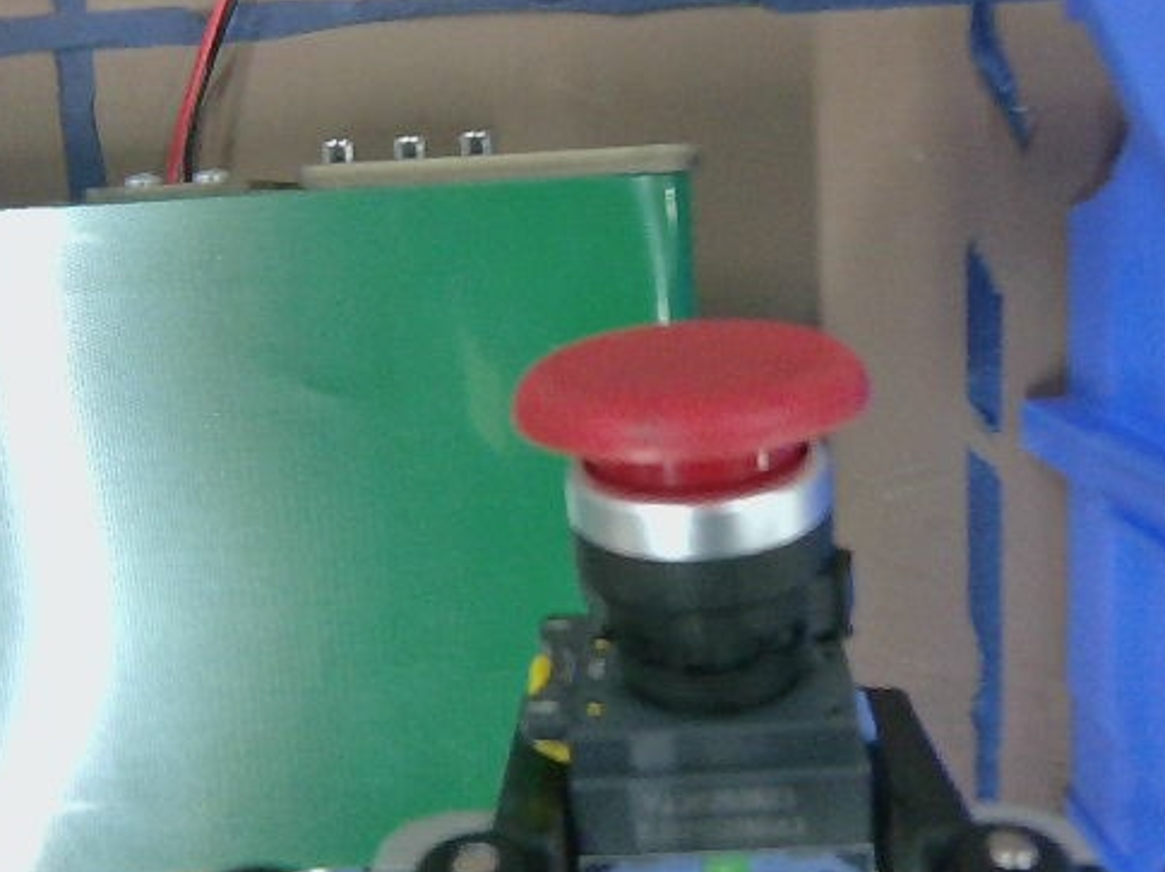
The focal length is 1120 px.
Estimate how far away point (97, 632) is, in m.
0.250
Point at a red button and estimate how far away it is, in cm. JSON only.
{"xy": [702, 404], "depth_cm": 12.5}
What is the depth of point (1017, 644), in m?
0.332
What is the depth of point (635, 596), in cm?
13.0
